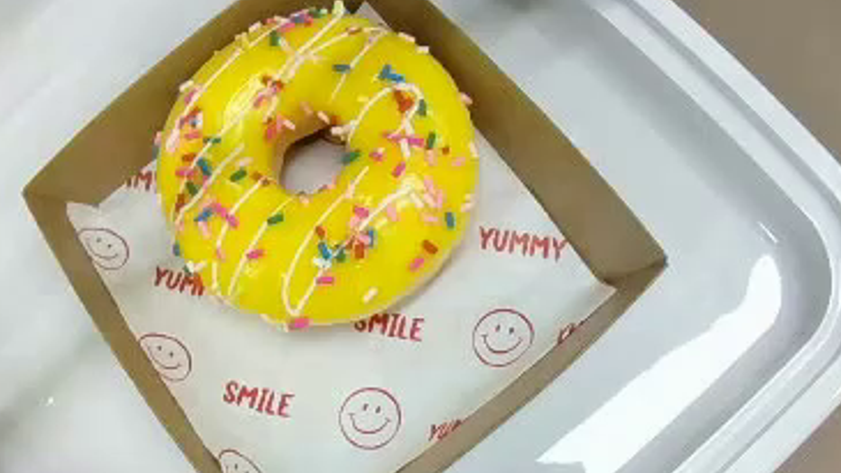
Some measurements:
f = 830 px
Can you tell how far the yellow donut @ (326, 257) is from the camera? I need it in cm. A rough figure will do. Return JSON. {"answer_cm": 22}
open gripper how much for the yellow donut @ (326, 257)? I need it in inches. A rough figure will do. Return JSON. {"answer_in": 4}
